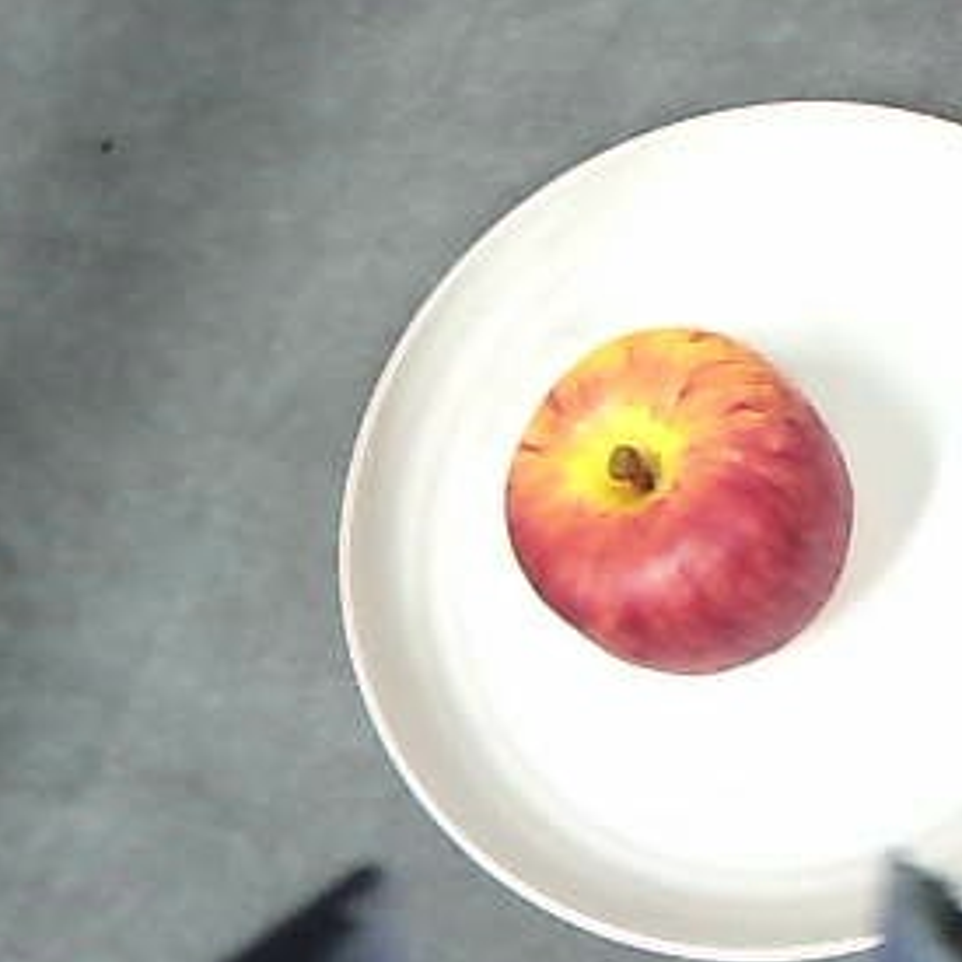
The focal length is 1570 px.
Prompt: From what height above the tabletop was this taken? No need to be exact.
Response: The camera is at 356 mm.

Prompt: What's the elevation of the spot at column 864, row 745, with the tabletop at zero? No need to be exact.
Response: Its height is 0 mm.

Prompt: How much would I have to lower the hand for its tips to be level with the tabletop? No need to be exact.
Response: I'd estimate 225 mm.

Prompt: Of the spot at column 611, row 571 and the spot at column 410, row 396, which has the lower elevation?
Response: It's the spot at column 410, row 396.

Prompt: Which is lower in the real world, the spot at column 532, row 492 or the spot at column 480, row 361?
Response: The spot at column 480, row 361 is lower.

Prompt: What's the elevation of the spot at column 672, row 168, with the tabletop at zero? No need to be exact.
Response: Its height is 20 mm.

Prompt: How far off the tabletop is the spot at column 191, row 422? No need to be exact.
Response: Its height is 0 mm.

